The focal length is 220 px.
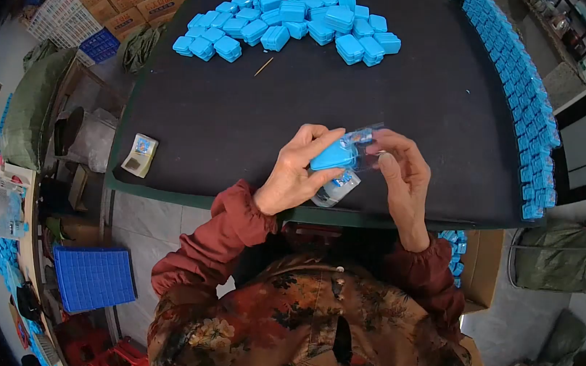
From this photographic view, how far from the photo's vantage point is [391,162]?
0.230 metres

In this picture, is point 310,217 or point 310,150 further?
point 310,217

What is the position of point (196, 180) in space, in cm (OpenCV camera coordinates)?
(-18.1, -0.4, 38.9)

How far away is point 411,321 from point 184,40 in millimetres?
713

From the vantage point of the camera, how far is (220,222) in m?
0.298

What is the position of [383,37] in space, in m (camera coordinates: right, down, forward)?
(0.196, -0.322, 0.382)

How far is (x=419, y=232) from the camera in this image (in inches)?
10.01

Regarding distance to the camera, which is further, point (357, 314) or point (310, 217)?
point (310, 217)

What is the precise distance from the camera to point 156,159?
407 mm

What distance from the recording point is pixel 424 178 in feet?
0.757

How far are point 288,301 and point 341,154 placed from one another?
0.194 m

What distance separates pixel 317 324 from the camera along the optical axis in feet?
0.666

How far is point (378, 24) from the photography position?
38.9cm

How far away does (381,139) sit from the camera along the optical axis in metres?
0.246

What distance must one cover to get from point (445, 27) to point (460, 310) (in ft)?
2.358

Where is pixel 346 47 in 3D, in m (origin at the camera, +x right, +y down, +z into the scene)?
(0.107, -0.275, 0.382)

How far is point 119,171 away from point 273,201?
0.391m

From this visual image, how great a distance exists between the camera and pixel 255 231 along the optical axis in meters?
0.277

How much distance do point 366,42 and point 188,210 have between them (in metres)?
1.184

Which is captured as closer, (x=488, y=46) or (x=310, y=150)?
(x=310, y=150)

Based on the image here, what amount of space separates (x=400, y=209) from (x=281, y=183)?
146 millimetres
